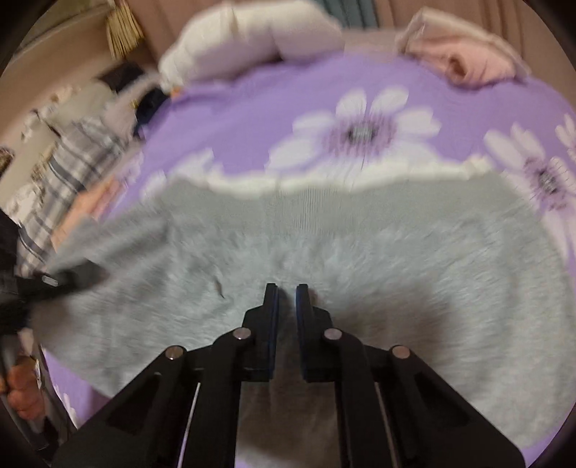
Prompt: Which one is closer to the lens, the point at x=338, y=128 or the point at x=232, y=80, in this image? Return JSON.
Response: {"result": "point at x=338, y=128"}

Prompt: Checking: how far is the point at x=270, y=247 from my camera right now? Answer in metres. Return JSON.
Response: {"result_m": 0.169}

Prompt: Please identify which of the point at x=404, y=326 and the point at x=410, y=73 is nearest the camera. Return JSON.
Response: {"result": "point at x=404, y=326"}

